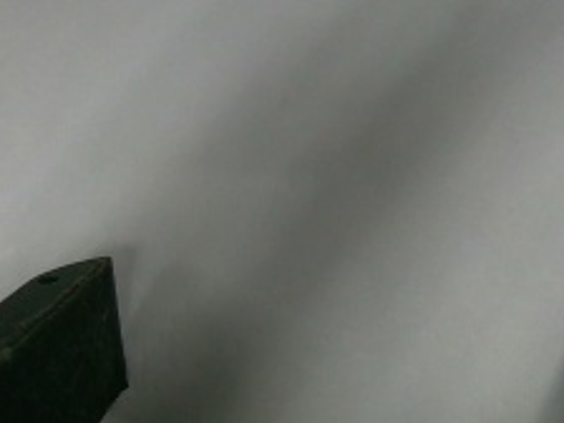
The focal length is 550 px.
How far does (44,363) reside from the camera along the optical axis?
64 mm

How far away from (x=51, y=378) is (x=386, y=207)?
63 millimetres

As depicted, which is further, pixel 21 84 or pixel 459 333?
pixel 21 84

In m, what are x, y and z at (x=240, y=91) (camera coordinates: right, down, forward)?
(-0.008, -0.024, 0.113)

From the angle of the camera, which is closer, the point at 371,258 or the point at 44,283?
the point at 44,283

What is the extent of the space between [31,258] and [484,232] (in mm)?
85

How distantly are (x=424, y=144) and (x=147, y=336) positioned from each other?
6.3 cm

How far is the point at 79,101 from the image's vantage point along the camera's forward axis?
0.115m

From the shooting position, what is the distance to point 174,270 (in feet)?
0.337

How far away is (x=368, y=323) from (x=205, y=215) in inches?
1.45

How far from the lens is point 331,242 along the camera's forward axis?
10.2 centimetres

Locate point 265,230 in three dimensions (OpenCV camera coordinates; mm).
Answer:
(-3, 4, 104)

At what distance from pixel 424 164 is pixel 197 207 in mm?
44

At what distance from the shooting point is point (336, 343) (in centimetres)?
9.6

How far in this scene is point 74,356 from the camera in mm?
70

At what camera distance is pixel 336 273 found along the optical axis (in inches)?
3.93

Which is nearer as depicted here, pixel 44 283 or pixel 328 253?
pixel 44 283

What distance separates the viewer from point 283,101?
0.366 feet

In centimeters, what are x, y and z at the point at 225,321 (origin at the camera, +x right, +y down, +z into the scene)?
(-1.0, 2.0, 9.9)

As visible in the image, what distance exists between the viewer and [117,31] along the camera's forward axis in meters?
0.120

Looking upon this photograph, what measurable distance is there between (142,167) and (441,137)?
0.193ft
